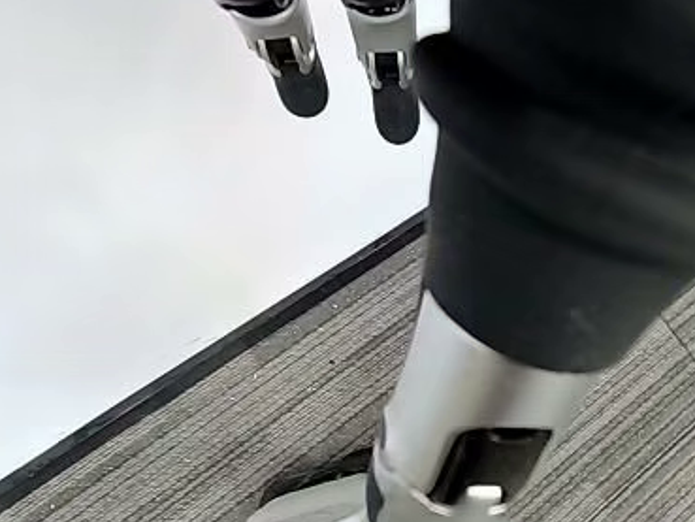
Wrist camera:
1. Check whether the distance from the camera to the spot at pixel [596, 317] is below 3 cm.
no
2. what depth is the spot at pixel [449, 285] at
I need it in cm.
roughly 6.9 cm
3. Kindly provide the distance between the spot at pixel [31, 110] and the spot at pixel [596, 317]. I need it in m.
roughly 0.306 m
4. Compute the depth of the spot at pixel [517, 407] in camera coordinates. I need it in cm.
roughly 7.2 cm
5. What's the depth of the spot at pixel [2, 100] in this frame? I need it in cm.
roughly 29.2 cm
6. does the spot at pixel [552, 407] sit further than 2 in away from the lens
yes
